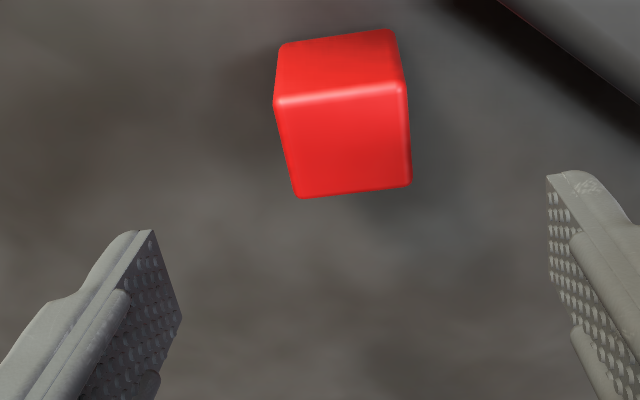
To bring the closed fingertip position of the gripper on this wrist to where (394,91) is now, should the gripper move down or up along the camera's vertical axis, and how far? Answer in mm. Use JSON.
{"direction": "up", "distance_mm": 40}

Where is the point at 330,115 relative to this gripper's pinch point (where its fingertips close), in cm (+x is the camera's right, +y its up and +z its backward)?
(-0.5, 3.5, -0.5)

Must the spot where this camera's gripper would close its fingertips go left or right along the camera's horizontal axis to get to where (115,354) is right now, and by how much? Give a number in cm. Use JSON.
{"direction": "left", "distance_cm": 5.0}

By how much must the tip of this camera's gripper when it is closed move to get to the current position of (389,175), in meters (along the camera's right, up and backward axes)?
(0.012, 0.020, -0.018)

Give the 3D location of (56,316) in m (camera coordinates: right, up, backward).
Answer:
(-0.052, -0.023, -0.121)

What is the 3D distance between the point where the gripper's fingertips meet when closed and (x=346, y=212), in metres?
0.074

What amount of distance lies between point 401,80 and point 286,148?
36 millimetres

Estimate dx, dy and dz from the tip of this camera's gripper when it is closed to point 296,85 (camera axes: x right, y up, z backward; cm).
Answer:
(-1.4, 4.3, -0.7)

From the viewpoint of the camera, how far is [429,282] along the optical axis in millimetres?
251

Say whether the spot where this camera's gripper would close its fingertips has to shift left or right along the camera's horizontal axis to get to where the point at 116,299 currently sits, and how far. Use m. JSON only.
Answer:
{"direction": "left", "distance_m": 0.049}

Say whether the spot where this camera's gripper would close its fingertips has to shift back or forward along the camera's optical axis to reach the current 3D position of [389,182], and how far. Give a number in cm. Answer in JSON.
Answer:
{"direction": "forward", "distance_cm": 2.0}

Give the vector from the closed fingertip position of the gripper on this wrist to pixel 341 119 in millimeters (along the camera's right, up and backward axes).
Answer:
(-2, 34, -6)

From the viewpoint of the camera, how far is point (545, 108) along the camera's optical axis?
7.77 inches

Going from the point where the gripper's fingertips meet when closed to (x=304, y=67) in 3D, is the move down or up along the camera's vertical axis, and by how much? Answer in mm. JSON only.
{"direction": "up", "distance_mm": 49}

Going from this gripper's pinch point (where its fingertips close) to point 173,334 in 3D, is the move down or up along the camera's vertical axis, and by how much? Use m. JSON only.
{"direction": "down", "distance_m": 0.021}

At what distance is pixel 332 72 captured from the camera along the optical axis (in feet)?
0.531

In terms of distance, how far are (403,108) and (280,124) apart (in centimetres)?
3.2

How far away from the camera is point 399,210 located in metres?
0.225

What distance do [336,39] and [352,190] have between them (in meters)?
0.044

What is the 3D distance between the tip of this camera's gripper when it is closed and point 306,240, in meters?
0.084
